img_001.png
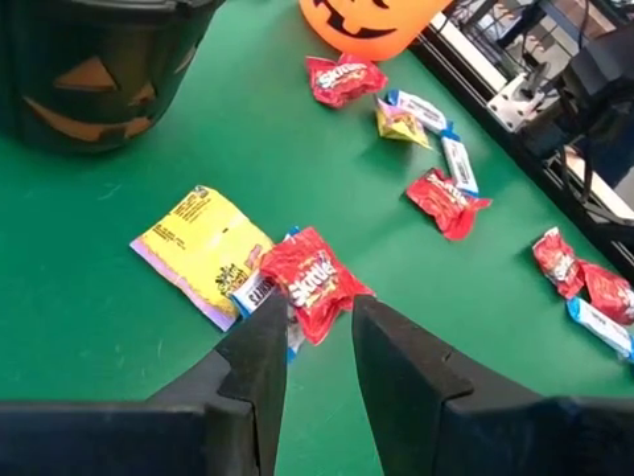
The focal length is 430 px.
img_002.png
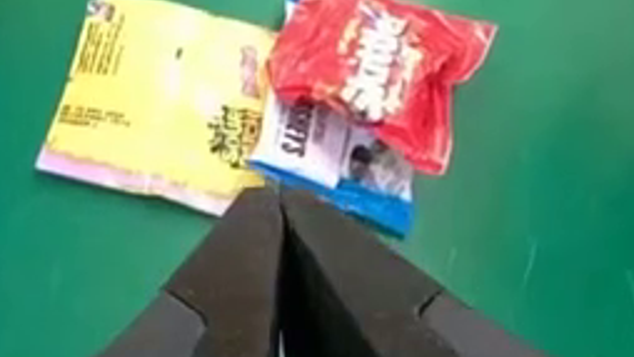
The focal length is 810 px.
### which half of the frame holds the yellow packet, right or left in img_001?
left

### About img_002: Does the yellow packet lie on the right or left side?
left

